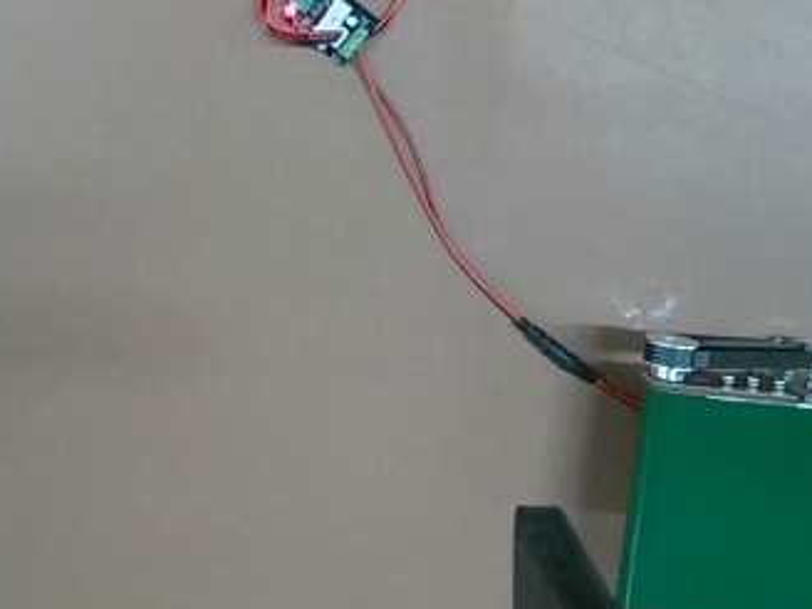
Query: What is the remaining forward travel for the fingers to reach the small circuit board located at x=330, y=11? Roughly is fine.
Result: approximately 16 inches
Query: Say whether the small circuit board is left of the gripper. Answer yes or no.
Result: no
